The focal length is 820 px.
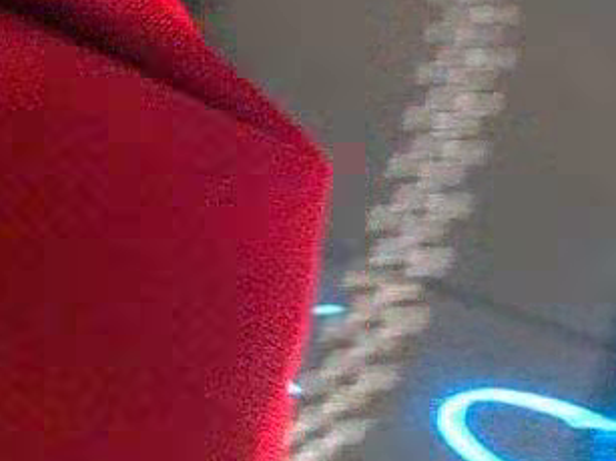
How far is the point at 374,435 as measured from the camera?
11.94 inches

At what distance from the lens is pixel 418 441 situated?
0.308 m

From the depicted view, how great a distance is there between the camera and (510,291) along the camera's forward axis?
1.055ft

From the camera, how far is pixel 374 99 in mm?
323

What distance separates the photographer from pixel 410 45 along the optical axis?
1.076 ft

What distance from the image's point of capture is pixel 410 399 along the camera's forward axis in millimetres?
308

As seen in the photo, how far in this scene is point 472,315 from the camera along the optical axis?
317 millimetres

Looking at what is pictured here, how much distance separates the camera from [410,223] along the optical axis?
31.5 cm

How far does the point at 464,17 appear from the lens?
332 mm
